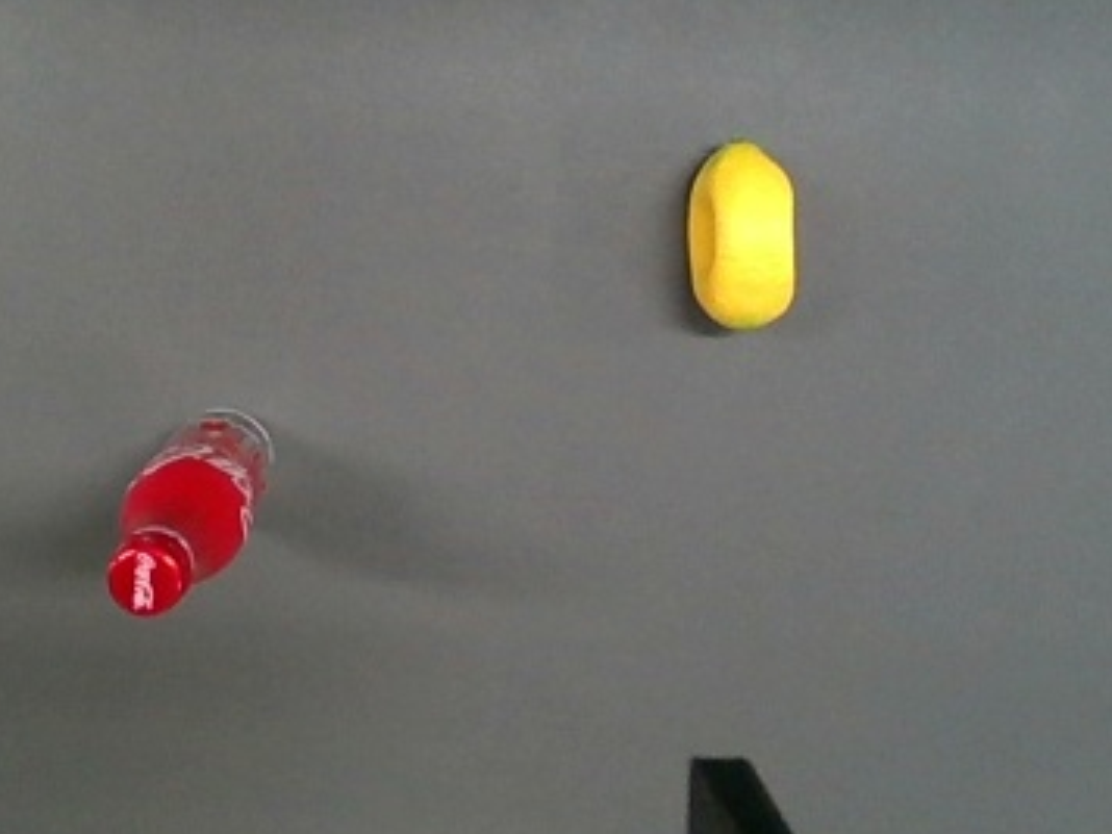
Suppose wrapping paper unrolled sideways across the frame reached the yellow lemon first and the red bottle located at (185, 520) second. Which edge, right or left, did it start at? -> right
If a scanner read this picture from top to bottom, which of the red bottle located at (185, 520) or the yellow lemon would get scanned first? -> the yellow lemon
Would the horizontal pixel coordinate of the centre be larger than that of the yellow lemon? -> no
